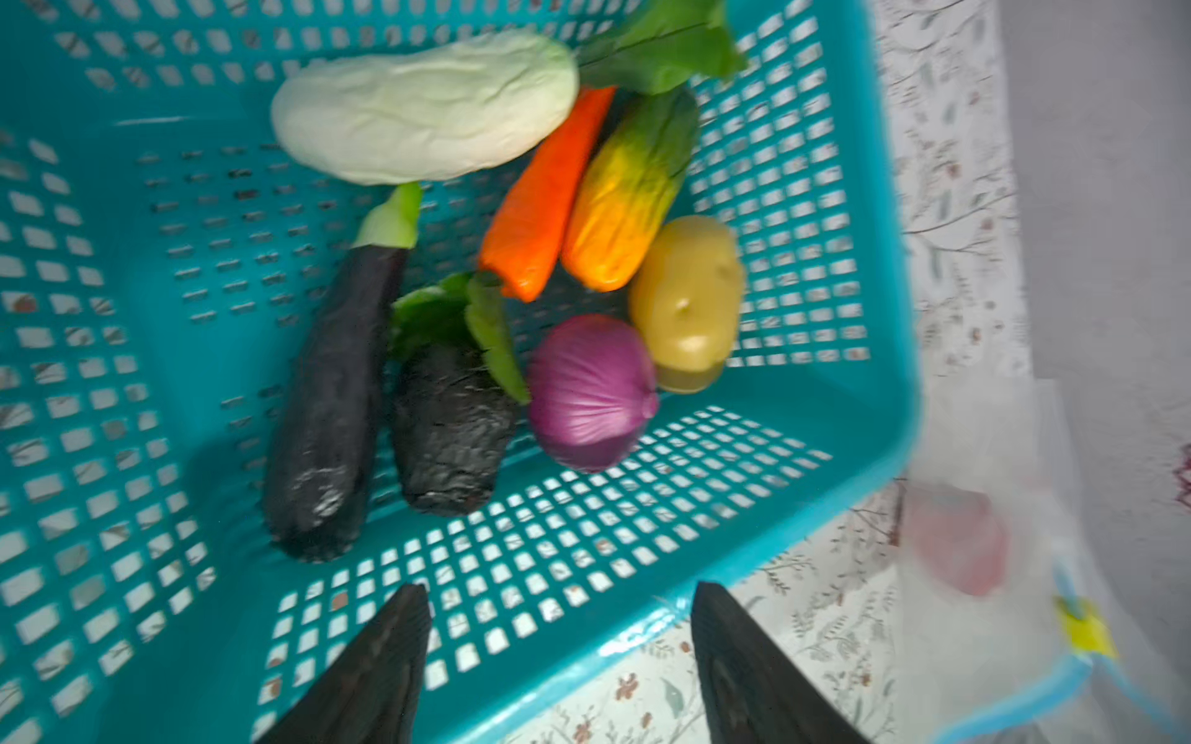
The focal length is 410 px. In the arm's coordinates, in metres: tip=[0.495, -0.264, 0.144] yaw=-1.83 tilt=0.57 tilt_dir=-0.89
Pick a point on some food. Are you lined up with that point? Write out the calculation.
Food: at (590, 392)
Where the gripper would land: (482, 495)
Gap right in the image ≈ 0.047 m
Gap up in the image ≈ 0.039 m
Image right, in the arm's axes = (cos(yaw), sin(yaw)) = (cos(-1.83), sin(-1.83)) = (-0.256, -0.967)
Image up, in the arm's axes = (-sin(yaw), cos(yaw)) = (0.967, -0.256)
Move = gap right × image right + gap up × image up = 0.047 × (-0.256, -0.967) + 0.039 × (0.967, -0.256) = (0.026, -0.055) m
Target = tip + move = (0.495, -0.264) + (0.026, -0.055) = (0.521, -0.319) m
Length of the move = √(0.026² + (-0.055)²) = 0.061 m
Lined up (within 0.02 m)? 0.061 ≥ 0.02, so no
